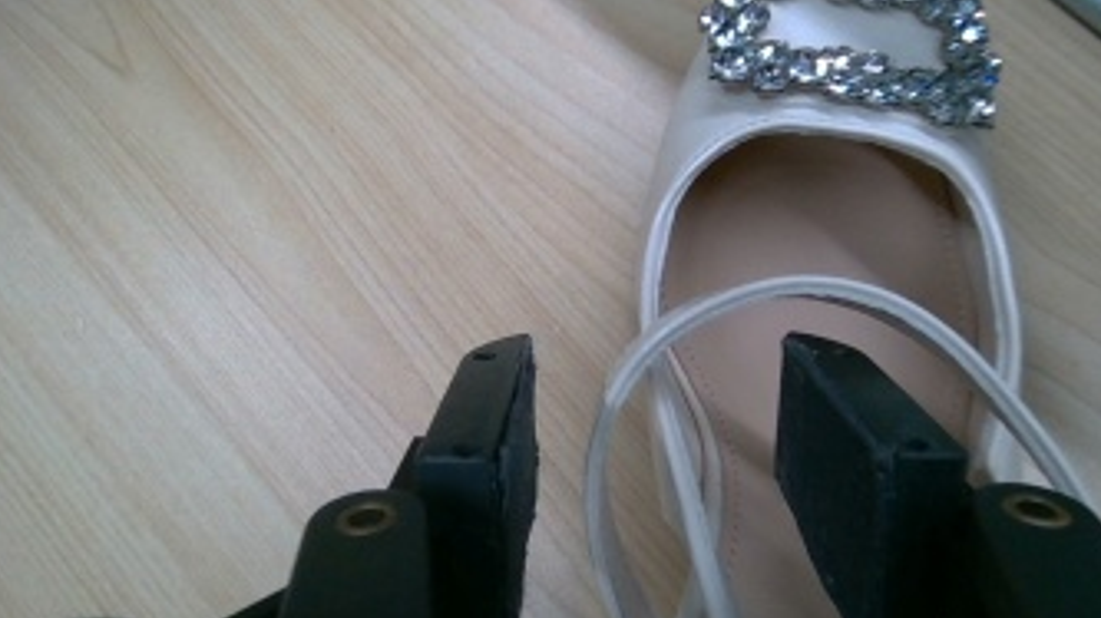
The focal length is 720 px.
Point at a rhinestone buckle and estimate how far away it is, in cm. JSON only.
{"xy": [950, 94], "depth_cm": 13.4}
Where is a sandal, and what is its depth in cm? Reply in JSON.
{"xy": [821, 199], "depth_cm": 17.4}
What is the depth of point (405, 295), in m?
0.177
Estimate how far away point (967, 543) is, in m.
0.069
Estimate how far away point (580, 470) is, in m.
0.167
